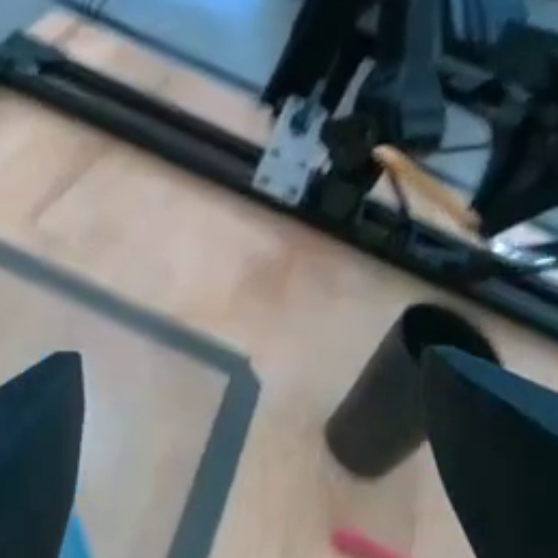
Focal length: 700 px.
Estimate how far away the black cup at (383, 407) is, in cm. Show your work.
Real span ~ 13.7 cm
Opposite edges: (337, 457), (465, 321)
Apparent span = sqrt((465 - 337)**2 + (457 - 321)**2) = 187 px
Depth = focal length * real span / apparent span = 700 * 13.7 / 187 = 51.3 cm
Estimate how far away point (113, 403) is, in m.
0.500
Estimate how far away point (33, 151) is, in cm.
65.7
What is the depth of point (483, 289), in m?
0.697
